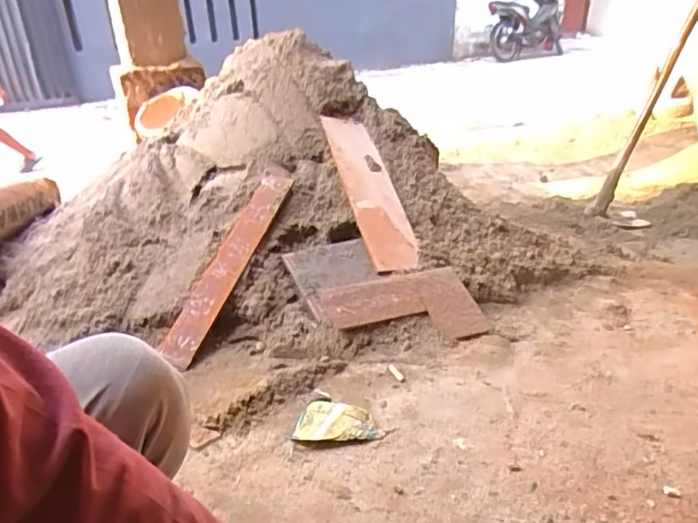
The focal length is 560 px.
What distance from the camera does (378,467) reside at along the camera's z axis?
2.453 ft

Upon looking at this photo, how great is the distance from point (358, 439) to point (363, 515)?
13.6 cm

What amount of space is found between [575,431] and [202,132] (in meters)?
1.160

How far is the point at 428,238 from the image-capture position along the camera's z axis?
1.247 m

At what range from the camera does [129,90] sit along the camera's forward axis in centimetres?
231.1

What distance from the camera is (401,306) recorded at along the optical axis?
106.4cm

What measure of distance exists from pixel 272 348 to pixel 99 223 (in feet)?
2.003

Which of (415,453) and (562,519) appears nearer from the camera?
(562,519)

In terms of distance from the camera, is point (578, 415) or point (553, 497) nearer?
point (553, 497)

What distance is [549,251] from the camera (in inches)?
52.66

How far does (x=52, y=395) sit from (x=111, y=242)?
3.482 feet

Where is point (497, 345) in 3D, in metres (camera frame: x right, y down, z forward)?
(0.278, 0.159, 1.042)

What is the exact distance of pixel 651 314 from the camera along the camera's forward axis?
1194 mm

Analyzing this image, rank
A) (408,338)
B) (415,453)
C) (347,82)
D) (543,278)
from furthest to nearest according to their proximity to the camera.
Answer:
(347,82)
(543,278)
(408,338)
(415,453)

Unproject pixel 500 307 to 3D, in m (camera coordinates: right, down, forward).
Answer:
(0.315, 0.098, 1.162)

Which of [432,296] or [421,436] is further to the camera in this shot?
[432,296]

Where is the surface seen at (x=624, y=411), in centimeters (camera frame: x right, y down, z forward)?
(44.0, 24.1, 88.3)

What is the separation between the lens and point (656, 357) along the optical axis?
1033 millimetres

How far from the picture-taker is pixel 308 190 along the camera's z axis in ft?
4.266

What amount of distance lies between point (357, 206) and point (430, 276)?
24.1 cm

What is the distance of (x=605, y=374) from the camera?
0.973 meters

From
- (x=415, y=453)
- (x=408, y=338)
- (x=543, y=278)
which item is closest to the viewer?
(x=415, y=453)

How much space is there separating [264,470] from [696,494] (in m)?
0.574
